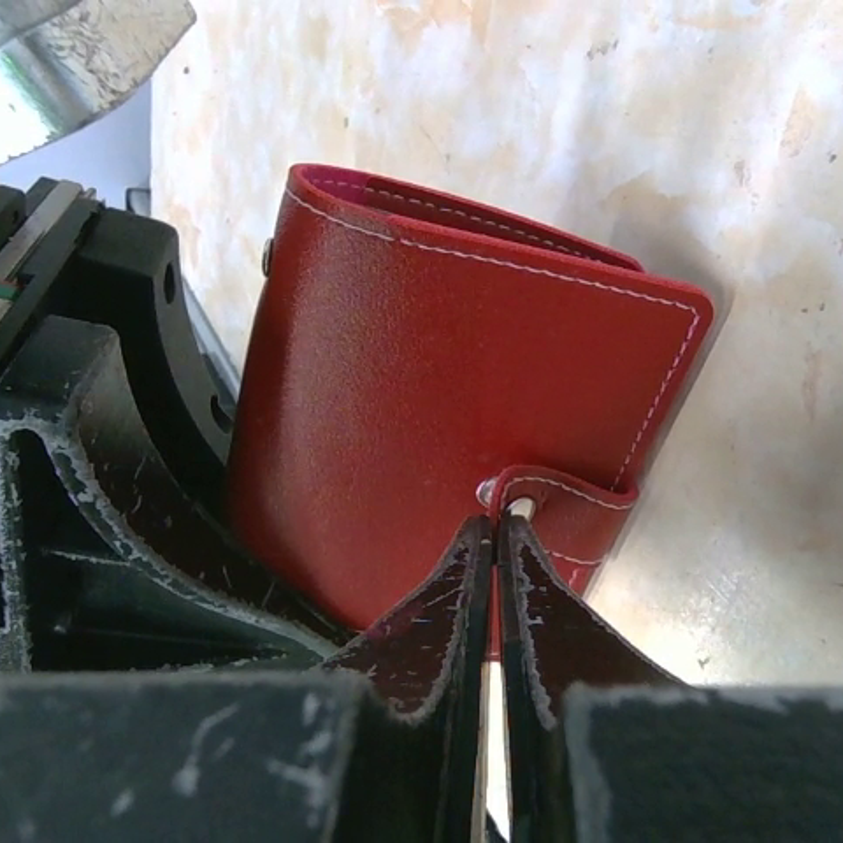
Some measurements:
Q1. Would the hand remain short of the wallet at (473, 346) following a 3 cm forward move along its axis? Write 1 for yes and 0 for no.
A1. 0

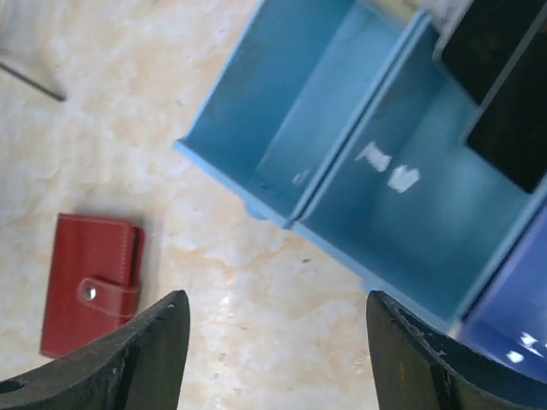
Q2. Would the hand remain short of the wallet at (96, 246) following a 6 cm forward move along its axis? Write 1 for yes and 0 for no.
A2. 1

